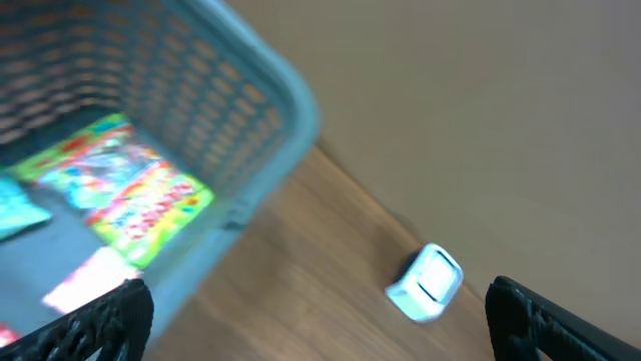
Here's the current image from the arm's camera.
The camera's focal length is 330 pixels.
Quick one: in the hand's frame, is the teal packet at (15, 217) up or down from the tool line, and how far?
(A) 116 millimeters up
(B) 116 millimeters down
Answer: (B)
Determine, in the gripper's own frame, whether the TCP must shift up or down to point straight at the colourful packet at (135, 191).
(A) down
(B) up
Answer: (A)
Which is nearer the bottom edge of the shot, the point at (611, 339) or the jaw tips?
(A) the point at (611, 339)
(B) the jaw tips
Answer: (A)
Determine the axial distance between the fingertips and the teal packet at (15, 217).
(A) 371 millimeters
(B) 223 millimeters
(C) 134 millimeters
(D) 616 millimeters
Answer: (B)
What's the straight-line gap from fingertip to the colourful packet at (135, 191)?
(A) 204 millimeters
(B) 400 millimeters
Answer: (B)
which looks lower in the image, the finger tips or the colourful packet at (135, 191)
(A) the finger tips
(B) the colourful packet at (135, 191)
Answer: (A)
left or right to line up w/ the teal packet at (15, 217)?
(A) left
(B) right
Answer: (A)
